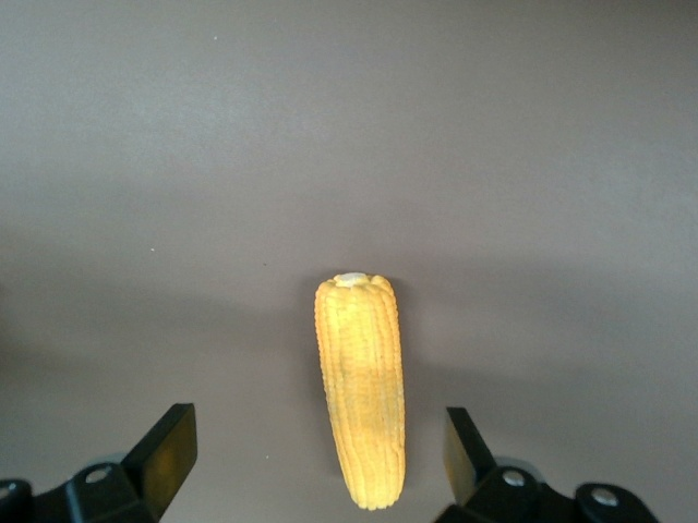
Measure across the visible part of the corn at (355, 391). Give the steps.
Physical size ≈ 4.8 cm
Edge pixels: (326, 394), (403, 387)
Apparent size = √((403 - 326)² + (394 - 387)²) = 77 px
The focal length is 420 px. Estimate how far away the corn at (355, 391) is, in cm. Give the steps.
Distance = focal length · physical size / apparent size = 420 · 4.8 / 77 = 26.2 cm
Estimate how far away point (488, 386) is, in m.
0.29
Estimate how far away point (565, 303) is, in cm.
27.7
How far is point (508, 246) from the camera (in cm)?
27.4
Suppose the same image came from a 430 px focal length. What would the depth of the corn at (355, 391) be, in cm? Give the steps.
Distance = focal length · physical size / apparent size = 430 · 4.8 / 77 = 26.8 cm
